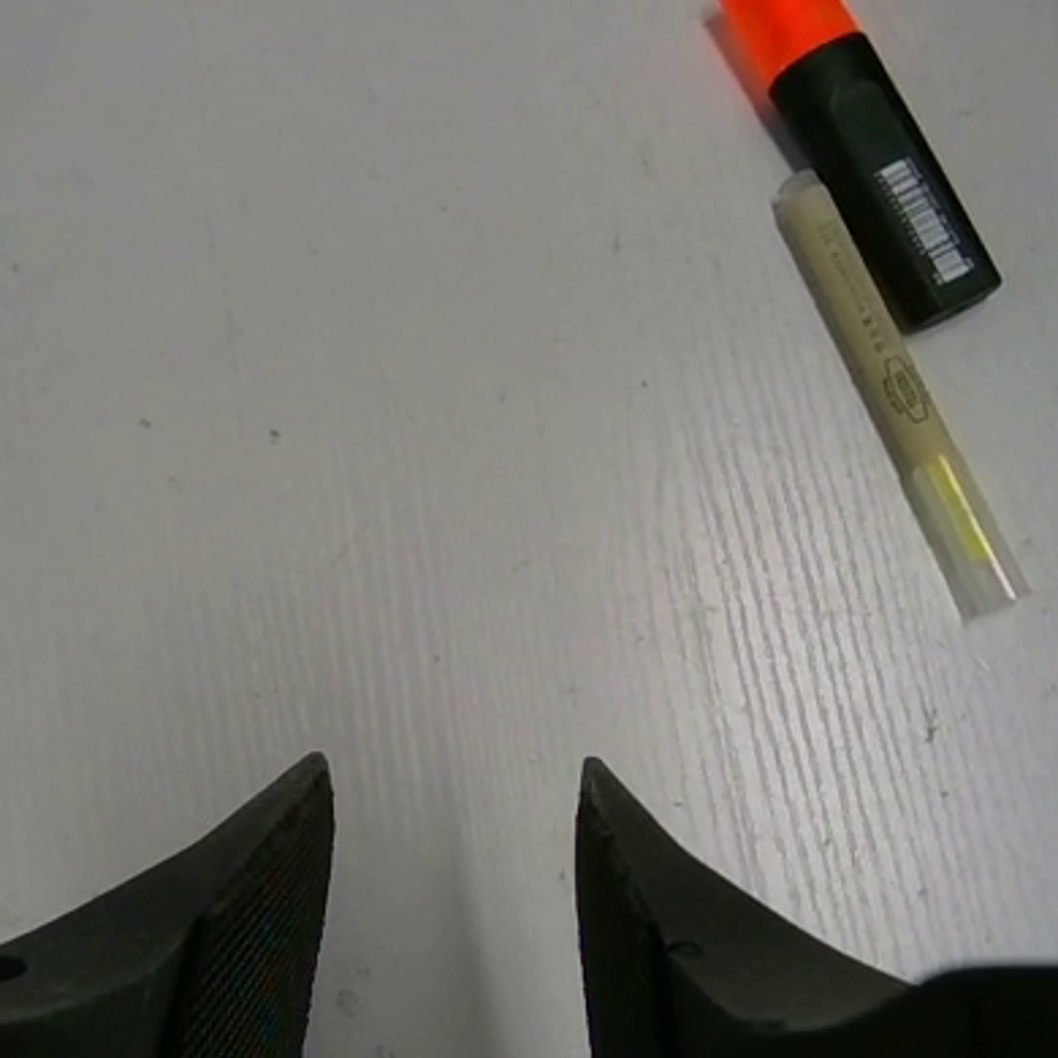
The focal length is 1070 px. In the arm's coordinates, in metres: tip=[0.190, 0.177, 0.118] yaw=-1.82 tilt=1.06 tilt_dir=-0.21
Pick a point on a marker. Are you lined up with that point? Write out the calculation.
Marker: pixel (828, 82)
Spot straight below the gripper: (498, 814)
Error right in the picture ≈ 0.083 m
Error up in the picture ≈ 0.178 m
Picture right, in the arm's axes = (cos(yaw), sin(yaw)) = (cos(-1.82), sin(-1.82)) = (-0.247, -0.969)
Picture up, in the arm's axes = (-sin(yaw), cos(yaw)) = (0.969, -0.247)
Move = error right * picture right + error up * picture up = 0.083 * (-0.247, -0.969) + 0.178 * (0.969, -0.247) = (0.152, -0.124) m
Target = tip + move = (0.190, 0.177) + (0.152, -0.124) = (0.342, 0.053) m
Length of the move = sqrt(0.152^2 + (-0.124)^2) = 0.196 m
Lined up (within 0.02 m)? 0.196 >= 0.02, so no
